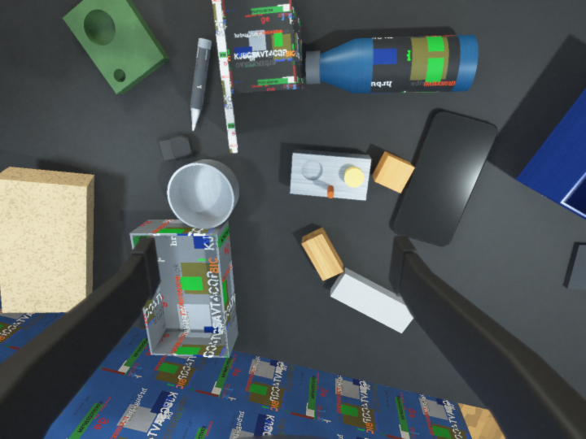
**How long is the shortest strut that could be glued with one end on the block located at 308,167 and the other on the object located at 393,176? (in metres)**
0.006

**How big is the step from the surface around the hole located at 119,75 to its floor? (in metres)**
0.010

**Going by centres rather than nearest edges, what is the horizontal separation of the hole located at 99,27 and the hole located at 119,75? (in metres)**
0.048

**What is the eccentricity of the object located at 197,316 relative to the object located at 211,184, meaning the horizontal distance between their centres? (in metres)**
0.122

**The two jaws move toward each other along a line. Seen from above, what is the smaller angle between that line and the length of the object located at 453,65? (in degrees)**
2

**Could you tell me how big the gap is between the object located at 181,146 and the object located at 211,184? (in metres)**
0.006

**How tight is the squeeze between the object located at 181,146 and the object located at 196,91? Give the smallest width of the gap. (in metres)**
0.009

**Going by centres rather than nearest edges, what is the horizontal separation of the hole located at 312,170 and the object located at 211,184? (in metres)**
0.124

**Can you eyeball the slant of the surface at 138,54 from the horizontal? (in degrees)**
0

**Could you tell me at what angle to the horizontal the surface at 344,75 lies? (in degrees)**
31

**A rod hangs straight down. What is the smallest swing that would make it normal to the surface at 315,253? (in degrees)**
0

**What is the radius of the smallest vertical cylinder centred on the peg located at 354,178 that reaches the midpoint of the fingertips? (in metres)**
0.050

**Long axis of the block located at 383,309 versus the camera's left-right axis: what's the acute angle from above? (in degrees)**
28

